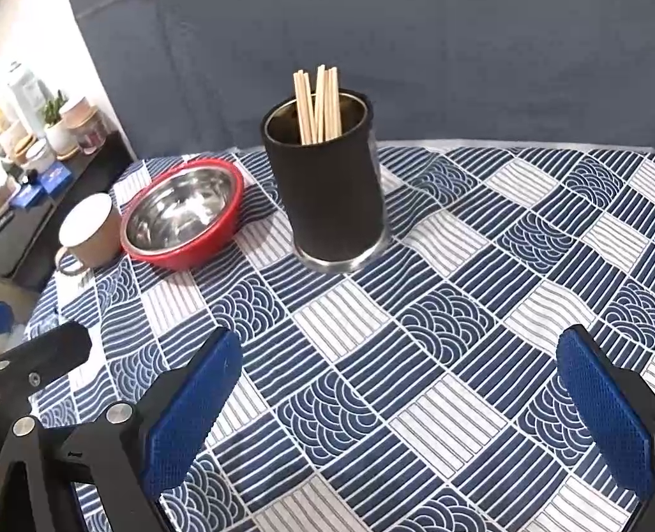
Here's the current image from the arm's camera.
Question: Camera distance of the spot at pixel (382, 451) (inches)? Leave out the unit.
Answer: 12.0

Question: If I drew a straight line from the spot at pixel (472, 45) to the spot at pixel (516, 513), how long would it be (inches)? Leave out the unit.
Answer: 19.8

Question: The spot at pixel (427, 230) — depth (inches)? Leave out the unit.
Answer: 17.1

